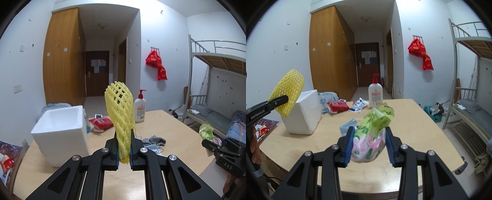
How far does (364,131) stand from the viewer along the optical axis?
105mm

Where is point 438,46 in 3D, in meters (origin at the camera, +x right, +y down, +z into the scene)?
(1.414, -1.191, 1.242)

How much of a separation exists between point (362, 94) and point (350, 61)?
3.983 feet

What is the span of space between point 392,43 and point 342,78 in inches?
60.48

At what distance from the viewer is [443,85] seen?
61.87 inches

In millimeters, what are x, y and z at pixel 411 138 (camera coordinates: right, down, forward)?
(157, 126, 311)

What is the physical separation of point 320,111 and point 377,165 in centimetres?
41.4

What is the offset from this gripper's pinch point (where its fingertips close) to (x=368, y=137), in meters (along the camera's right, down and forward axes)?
(-0.002, -0.001, -0.032)

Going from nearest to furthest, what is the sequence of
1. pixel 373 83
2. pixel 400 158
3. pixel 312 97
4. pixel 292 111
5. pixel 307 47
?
pixel 400 158 → pixel 292 111 → pixel 312 97 → pixel 373 83 → pixel 307 47

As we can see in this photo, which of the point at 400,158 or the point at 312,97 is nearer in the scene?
the point at 400,158

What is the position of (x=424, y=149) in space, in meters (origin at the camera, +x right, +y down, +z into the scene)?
(0.188, 0.150, 0.255)

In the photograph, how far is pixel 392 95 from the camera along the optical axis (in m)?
2.654

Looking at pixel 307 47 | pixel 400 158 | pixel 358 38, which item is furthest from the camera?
pixel 358 38

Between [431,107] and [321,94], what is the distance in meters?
1.954

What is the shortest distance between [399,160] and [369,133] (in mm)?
47

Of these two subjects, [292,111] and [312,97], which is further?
[312,97]

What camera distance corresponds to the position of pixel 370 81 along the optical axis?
4214 millimetres

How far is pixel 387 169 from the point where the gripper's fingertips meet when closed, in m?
0.170

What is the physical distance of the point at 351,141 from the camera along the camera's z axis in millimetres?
91

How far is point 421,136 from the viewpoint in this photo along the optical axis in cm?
31.0

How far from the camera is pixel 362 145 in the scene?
90mm

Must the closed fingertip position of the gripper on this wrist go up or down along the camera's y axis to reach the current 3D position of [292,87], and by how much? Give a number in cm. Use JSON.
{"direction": "up", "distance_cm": 7.6}

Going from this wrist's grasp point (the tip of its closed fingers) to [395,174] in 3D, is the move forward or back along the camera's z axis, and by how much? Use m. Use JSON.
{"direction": "forward", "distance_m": 0.064}

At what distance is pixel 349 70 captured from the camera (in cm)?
268.3

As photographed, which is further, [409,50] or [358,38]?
[358,38]

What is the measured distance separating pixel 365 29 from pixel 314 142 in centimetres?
418.9

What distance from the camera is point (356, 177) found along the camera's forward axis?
7.61 inches
